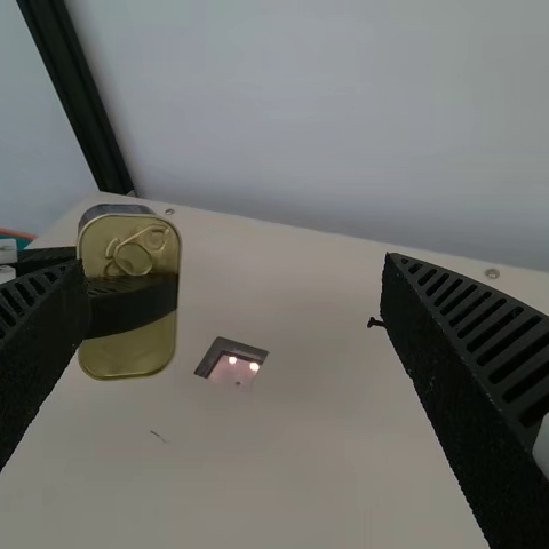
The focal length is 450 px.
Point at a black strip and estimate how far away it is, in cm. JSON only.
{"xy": [47, 17], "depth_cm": 59.9}
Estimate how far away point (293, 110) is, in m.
0.559
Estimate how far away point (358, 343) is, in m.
0.456
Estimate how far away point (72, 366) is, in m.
0.485
